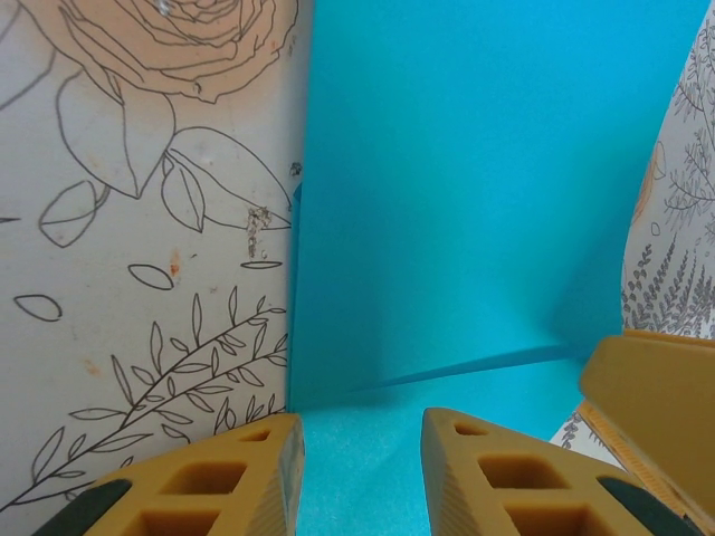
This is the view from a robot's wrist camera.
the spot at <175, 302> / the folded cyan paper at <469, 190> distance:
7 cm
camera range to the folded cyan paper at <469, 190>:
10 cm
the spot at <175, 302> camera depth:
7 cm
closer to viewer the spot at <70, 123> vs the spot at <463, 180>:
the spot at <70, 123>
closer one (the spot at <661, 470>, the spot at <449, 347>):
the spot at <661, 470>
